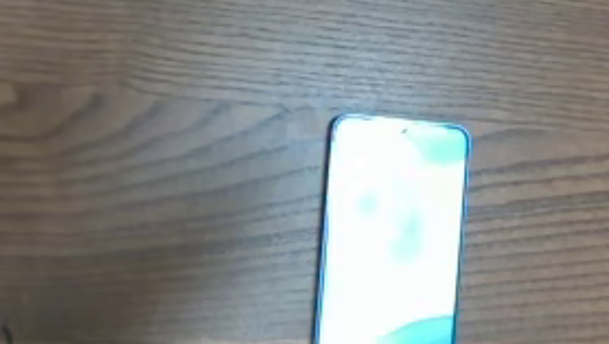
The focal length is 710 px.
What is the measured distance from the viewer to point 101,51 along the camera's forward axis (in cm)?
35.7

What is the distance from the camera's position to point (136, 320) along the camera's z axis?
362mm

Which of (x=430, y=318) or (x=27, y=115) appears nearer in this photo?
(x=27, y=115)

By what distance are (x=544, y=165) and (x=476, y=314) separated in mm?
92

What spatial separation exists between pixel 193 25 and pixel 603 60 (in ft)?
0.77

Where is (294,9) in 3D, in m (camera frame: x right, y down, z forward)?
(-0.005, -0.086, 0.372)

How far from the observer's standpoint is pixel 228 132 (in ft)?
1.21

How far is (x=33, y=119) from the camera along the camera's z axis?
0.35 metres

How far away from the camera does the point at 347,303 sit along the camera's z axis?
37.0 cm

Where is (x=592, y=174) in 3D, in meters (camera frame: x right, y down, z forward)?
(0.166, 0.001, 0.401)

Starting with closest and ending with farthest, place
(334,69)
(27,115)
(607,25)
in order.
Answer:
(27,115), (334,69), (607,25)

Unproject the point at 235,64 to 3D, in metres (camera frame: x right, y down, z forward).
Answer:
(-0.035, -0.056, 0.368)

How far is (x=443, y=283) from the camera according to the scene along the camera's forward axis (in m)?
0.38

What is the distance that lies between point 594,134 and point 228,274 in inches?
8.68

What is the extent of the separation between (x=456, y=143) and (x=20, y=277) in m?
0.23

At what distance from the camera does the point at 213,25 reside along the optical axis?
366 millimetres

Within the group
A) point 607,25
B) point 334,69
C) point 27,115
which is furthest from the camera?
point 607,25

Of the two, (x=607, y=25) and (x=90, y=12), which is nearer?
(x=90, y=12)

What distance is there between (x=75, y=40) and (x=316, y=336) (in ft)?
0.63

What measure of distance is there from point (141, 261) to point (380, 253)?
4.75 inches

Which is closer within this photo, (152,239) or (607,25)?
(152,239)

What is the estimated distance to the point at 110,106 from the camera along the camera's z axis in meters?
0.36

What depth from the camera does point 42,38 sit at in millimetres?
353
